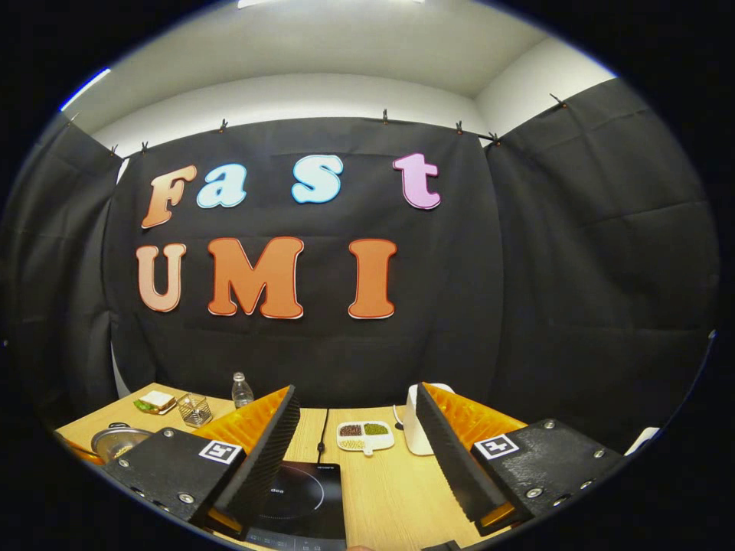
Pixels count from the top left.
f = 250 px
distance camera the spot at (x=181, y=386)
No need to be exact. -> It's about 72 cm away.
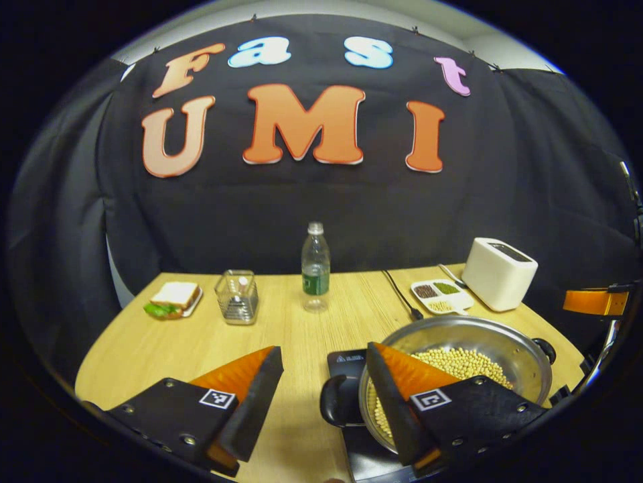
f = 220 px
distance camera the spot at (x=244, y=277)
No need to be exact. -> It's about 47 cm away.
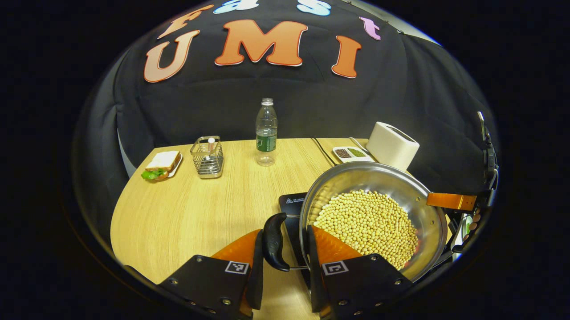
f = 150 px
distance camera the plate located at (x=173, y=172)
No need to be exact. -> It's about 36 cm away.
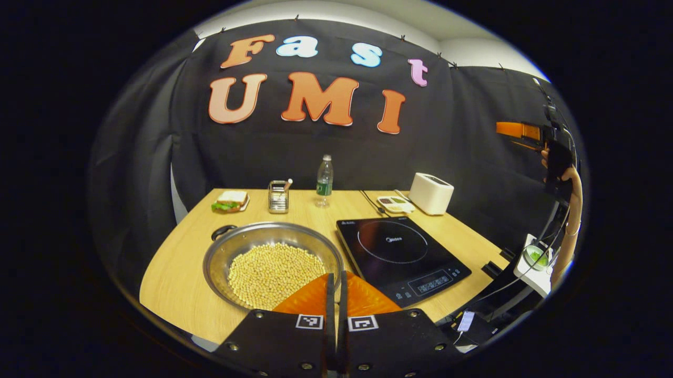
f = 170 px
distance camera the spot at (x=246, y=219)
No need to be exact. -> It's about 52 cm away.
